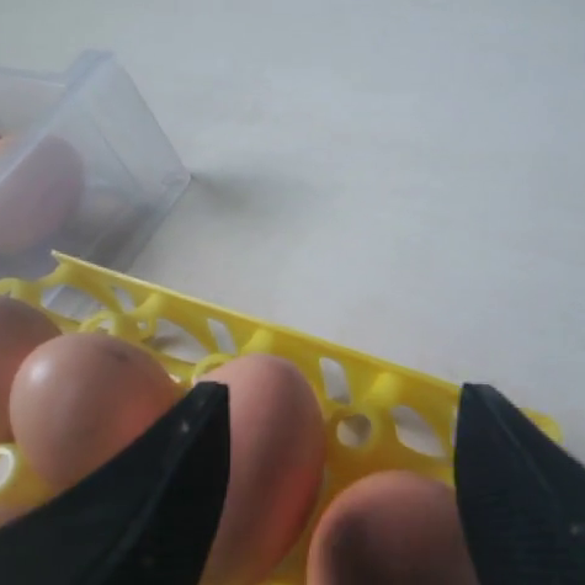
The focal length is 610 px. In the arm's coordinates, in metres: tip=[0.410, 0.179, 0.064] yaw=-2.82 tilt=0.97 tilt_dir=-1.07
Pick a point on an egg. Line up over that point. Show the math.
Egg: pixel (388, 528)
Spot straight below the gripper: (373, 465)
Offset right in the picture ≈ 0.004 m
Offset up in the picture ≈ -0.016 m
Picture right, in the arm's axes = (cos(yaw), sin(yaw)) = (cos(-2.82), sin(-2.82)) = (-0.949, -0.316)
Picture up, in the arm's axes = (-sin(yaw), cos(yaw)) = (0.316, -0.949)
Move = offset right * picture right + offset up * picture up = 0.004 * (-0.949, -0.316) + (-0.016) * (0.316, -0.949) = (-0.009, 0.014) m
Goal = tip + move = (0.410, 0.179) + (-0.009, 0.014) = (0.401, 0.193) m
Distance to move = sqrt((-0.009)^2 + 0.014^2) = 0.017 m
Lined up to begin with (within 0.02 m)? 0.017 < 0.02, so yes
